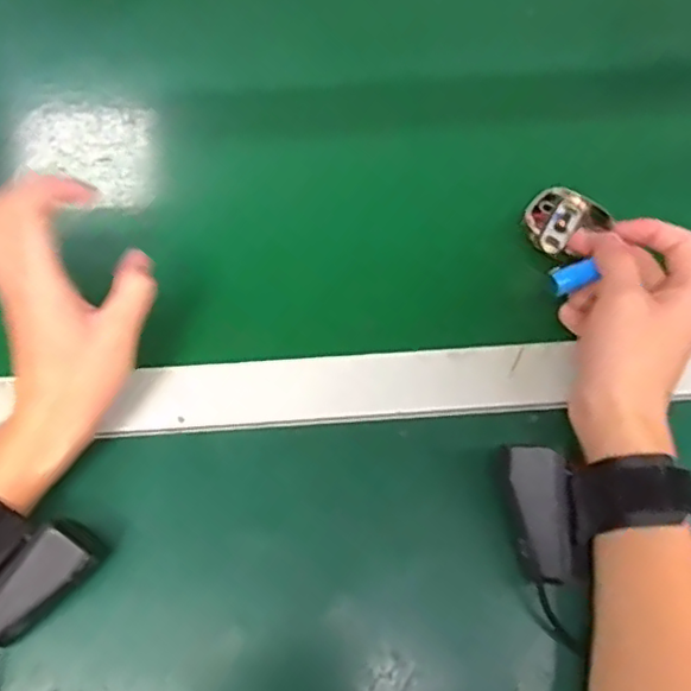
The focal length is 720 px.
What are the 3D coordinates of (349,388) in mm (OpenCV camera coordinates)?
(1, 26, 441)

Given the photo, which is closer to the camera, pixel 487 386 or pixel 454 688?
pixel 454 688

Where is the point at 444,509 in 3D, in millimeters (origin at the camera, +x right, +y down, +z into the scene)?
(54, 91, 413)

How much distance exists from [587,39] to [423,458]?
0.427m

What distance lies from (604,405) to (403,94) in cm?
27.5

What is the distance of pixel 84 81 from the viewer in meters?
0.553

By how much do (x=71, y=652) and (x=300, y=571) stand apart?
0.128m

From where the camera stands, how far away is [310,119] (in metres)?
0.507

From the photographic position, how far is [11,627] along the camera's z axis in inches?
13.61

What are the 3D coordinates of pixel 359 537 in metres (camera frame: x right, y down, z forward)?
(0.006, 0.107, 0.410)

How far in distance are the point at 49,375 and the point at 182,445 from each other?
0.094 meters

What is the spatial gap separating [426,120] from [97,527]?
358 mm

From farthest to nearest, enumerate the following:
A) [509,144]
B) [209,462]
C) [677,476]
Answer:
[509,144]
[209,462]
[677,476]

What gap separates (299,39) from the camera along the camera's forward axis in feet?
1.978

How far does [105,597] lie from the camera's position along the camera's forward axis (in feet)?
1.268

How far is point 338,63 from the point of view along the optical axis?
0.614 m

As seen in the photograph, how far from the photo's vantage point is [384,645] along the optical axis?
1.278ft

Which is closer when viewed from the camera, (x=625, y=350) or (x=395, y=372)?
(x=625, y=350)

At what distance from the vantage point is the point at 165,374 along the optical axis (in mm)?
430

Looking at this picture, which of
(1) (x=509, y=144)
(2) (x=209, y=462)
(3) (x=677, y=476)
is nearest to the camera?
(3) (x=677, y=476)

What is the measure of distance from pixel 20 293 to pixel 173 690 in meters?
0.222

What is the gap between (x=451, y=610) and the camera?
394 millimetres

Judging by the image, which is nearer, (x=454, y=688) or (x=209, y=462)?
(x=454, y=688)
